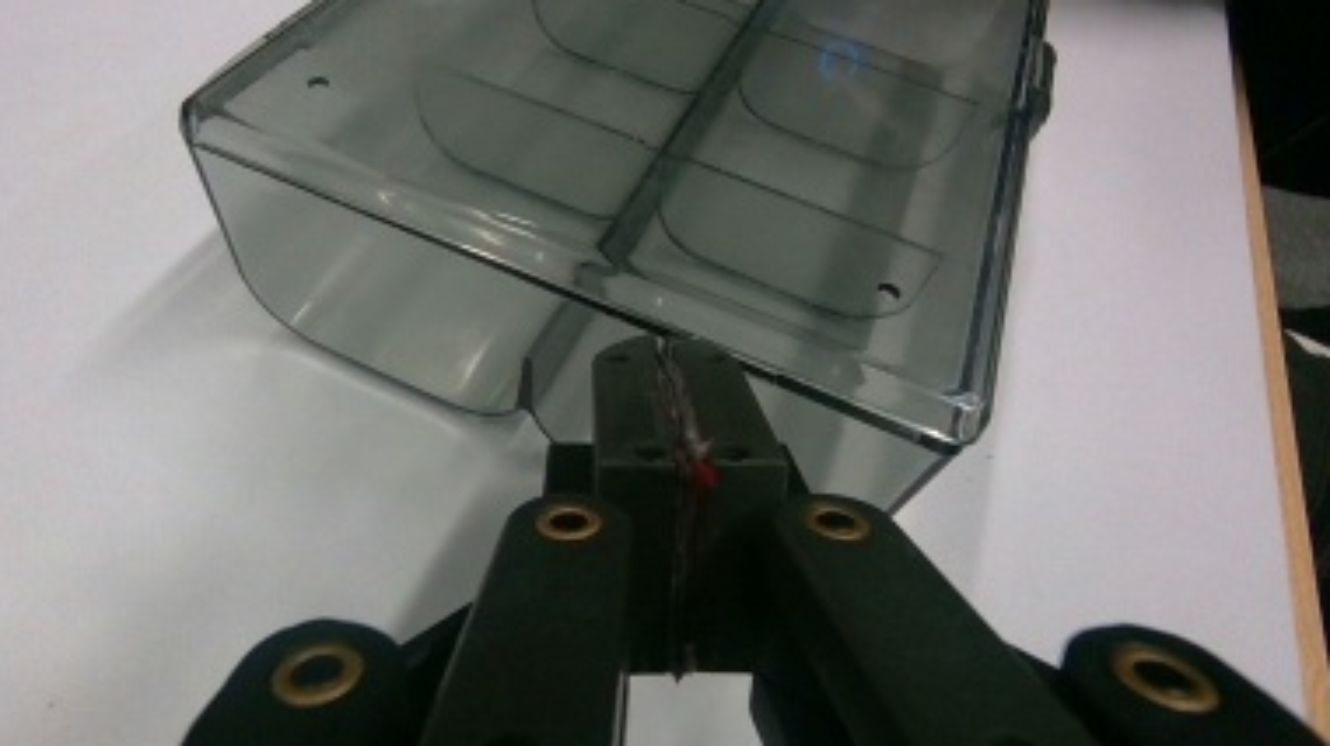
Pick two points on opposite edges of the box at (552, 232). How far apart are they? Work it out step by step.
Real span ≈ 12.9 cm
Endpoints: (225, 232), (1013, 232)
Apparent span = 1013 − 225 = 788 px
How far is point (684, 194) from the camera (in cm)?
18.6
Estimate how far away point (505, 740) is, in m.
0.049
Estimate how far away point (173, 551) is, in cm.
12.5
